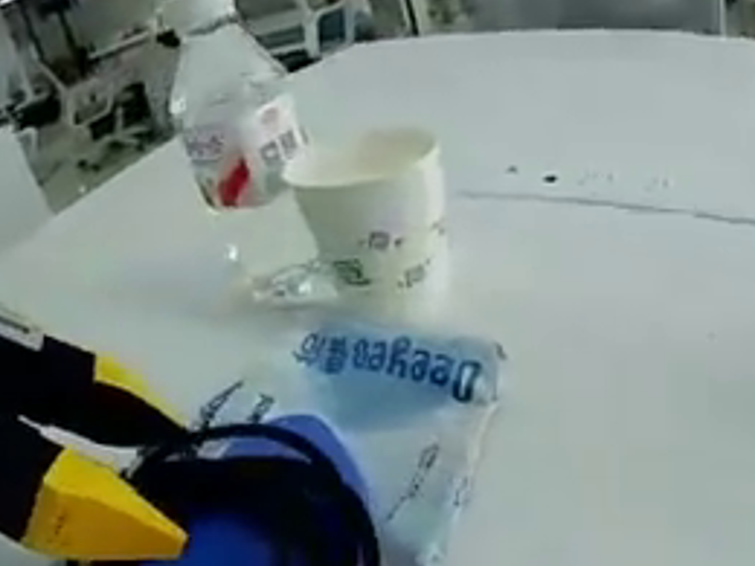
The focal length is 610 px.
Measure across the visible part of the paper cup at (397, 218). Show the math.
True span ≈ 6.5 cm
Opposite edges: (311, 232), (446, 211)
Span in the image = sqrt((446 - 311)^2 + (232 - 211)^2) = 137 px
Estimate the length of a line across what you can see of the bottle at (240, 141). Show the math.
True span ≈ 5.7 cm
Opposite edges: (191, 156), (297, 125)
Span in the image = sqrt((297 - 191)^2 + (156 - 125)^2) = 110 px
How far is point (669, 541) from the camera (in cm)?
18.0
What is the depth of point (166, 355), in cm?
34.5
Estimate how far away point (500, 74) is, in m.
0.649
